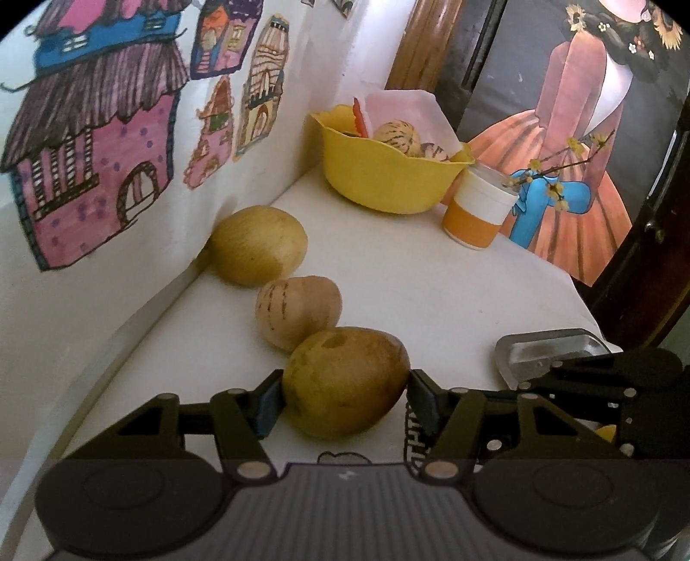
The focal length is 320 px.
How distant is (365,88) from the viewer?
0.428 metres

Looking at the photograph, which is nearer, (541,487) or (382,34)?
(541,487)

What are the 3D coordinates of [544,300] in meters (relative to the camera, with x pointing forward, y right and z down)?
(0.362, 0.259, 0.002)

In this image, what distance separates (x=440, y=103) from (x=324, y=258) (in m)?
0.557

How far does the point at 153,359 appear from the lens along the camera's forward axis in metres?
0.150

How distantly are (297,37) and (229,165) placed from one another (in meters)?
0.133

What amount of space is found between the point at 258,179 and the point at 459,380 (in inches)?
8.91

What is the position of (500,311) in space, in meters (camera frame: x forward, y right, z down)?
(0.304, 0.158, 0.013)

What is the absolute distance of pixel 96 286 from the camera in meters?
0.096

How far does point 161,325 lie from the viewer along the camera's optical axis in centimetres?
16.8

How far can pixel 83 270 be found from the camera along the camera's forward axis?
0.087 meters

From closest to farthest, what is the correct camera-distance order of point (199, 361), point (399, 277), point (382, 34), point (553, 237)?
point (199, 361), point (399, 277), point (382, 34), point (553, 237)

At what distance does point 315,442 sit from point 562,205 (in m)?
0.366

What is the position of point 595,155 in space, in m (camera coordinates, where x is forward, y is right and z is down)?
(0.556, 0.621, -0.359)

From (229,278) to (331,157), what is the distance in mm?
215

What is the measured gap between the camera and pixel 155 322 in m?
0.166

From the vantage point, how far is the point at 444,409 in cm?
10.7

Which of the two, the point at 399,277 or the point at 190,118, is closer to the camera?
the point at 190,118

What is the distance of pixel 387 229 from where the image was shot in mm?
363

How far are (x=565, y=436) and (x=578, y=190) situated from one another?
83.5 centimetres

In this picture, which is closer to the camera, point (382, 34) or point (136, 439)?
point (136, 439)

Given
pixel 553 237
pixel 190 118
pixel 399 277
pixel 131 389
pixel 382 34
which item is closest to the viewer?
pixel 190 118

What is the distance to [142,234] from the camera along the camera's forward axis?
0.115 m
